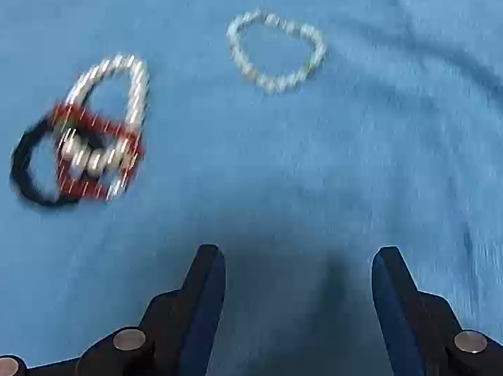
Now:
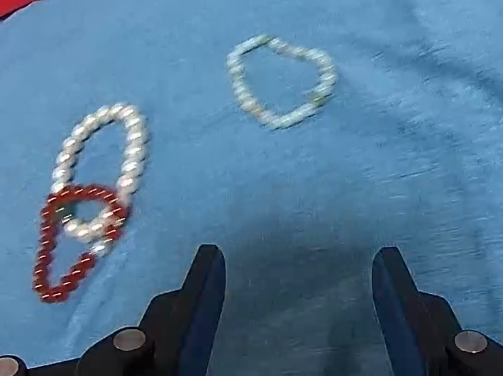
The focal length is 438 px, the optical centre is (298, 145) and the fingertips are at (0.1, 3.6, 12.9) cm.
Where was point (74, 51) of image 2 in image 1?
[72, 15]
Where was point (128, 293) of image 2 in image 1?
[126, 241]
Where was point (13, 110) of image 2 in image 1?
[9, 67]
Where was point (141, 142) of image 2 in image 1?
[144, 94]
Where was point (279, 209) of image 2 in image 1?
[272, 163]
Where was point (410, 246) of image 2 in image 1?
[391, 196]
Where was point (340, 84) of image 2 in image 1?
[330, 57]
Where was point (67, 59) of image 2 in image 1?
[63, 24]
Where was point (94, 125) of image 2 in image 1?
[103, 73]
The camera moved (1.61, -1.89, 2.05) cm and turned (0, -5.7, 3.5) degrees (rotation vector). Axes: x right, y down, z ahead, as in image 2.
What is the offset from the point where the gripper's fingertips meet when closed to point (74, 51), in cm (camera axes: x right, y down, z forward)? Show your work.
Match in image 1: (72, 15)
Lens distortion: too large to triangulate
Depth ≈ 29.1 cm
Right of the camera ≈ -16.7 cm
Down from the camera ≈ -7.0 cm
Offset = (right, down, depth) - fingertips = (-16.7, -7.0, 29.1) - (0.1, 3.6, 12.9) = (-16.8, -10.6, 16.2) cm
Between the fingers? no
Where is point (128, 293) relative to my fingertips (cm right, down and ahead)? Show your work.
Match in image 1: (126, 241)
Lens distortion: too large to triangulate
Depth ≈ 16.9 cm
Right of the camera ≈ -7.3 cm
Down from the camera ≈ 6.3 cm
Offset = (right, down, depth) - fingertips = (-7.3, 6.3, 16.9) - (0.1, 3.6, 12.9) = (-7.4, 2.7, 4.0) cm
Between the fingers? no
